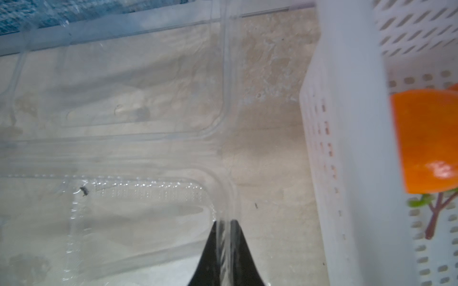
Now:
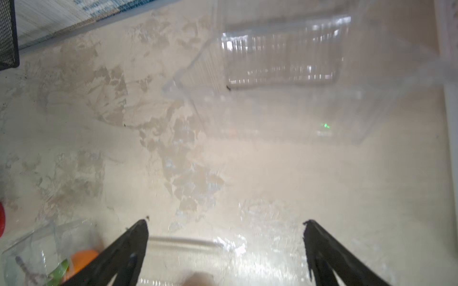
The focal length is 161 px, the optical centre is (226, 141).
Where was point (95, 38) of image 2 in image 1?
out of view
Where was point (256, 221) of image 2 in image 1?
out of view
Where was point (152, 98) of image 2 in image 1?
out of view
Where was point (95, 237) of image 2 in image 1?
out of view
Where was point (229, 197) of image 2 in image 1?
out of view
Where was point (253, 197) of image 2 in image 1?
out of view
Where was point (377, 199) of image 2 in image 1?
out of view
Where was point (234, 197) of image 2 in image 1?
out of view
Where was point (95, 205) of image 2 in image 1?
out of view
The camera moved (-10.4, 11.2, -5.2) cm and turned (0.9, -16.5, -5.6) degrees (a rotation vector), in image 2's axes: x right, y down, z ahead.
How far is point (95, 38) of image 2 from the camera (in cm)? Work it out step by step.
In image 1: out of view, so can't triangulate
Depth ≈ 31.5 cm
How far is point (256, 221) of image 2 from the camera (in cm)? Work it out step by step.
In image 1: out of view, so can't triangulate
Depth ≈ 21.3 cm
